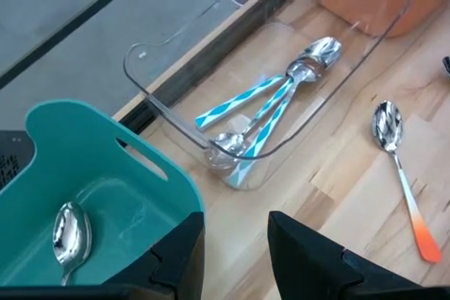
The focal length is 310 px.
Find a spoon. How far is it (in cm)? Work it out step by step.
Position in the image: (387, 123)
Edge pixels: (381, 104), (426, 261)
Size in the image = sqrt((426 - 381)^2 + (261 - 104)^2) = 163 px
Actual size ≈ 16.6 cm
Depth = focal length * actual size / size in the image = 310 * 16.6 / 163 = 31.6 cm
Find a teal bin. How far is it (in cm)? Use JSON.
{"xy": [137, 199], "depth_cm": 33.0}
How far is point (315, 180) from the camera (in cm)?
32.9
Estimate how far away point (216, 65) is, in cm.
39.8
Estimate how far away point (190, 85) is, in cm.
38.7
